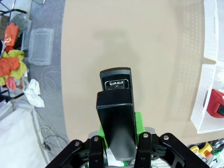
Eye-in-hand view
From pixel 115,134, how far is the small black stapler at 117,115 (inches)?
0.9 inches
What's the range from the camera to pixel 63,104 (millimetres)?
376 millimetres
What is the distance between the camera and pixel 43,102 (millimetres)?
1411 millimetres
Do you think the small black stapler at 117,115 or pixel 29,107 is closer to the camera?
the small black stapler at 117,115
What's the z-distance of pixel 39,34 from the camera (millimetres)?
1192 millimetres
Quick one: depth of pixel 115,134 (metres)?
0.105 metres
